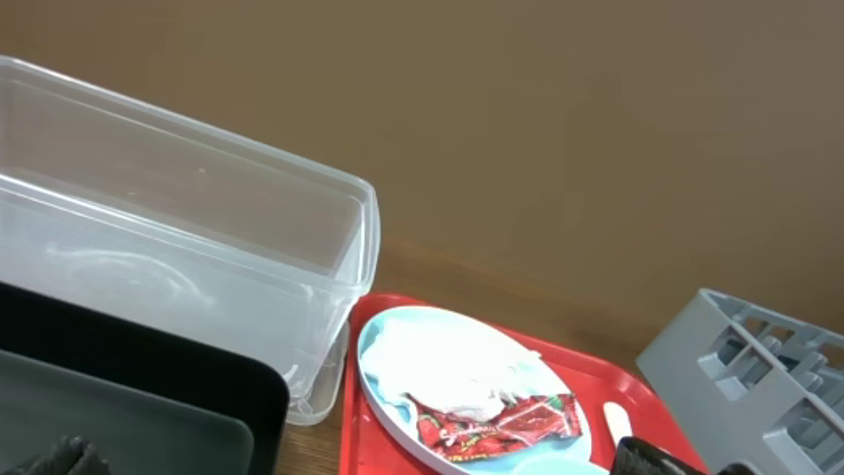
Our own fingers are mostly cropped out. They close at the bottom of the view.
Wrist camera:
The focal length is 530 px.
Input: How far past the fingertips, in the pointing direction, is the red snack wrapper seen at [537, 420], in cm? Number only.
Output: 21.9
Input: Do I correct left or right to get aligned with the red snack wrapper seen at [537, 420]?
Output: right
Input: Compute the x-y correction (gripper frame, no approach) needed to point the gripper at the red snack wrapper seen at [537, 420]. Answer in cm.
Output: right: 12.6, down: 18.1
